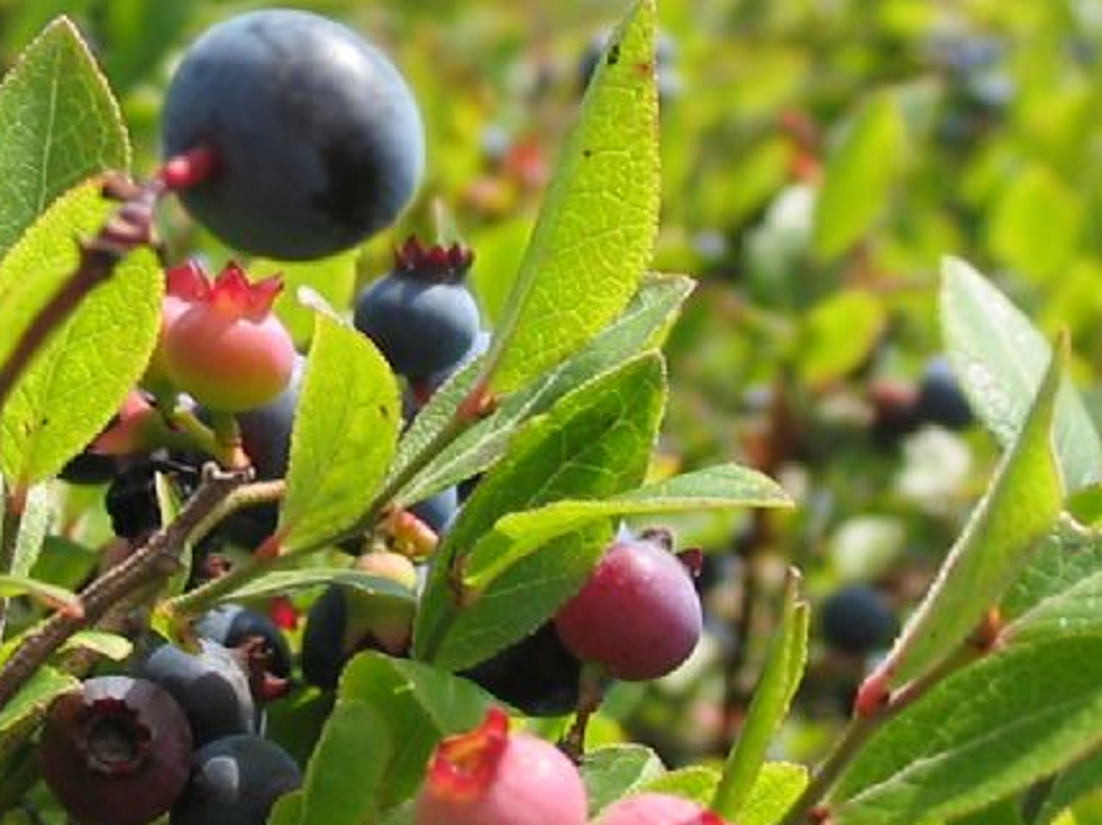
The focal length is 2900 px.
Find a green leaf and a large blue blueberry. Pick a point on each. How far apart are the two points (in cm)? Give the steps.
Green leaf: pixel (588, 213), depth ≈ 12.7 cm
Large blue blueberry: pixel (293, 137), depth ≈ 12.2 cm
Gap in the image plane ≈ 1.4 cm
Depth gap = 12.7 − 12.2 = 0.5 cm
Total distance = √(gap in the image plane² + depth gap²) = √(1.4² + 0.5²) = 1.5 cm
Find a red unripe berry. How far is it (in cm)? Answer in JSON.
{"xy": [498, 816], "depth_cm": 11.9}
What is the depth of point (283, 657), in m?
0.152
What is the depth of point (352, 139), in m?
0.123
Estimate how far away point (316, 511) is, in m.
0.130
